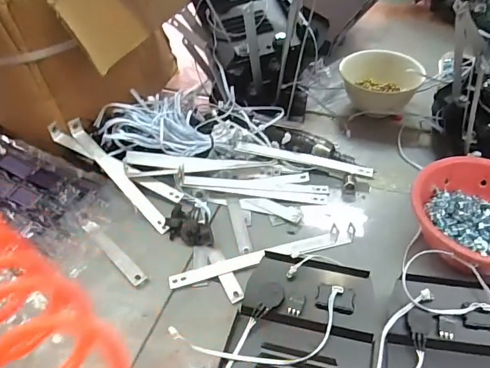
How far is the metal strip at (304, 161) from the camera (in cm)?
64.1
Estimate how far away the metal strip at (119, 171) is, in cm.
58.8
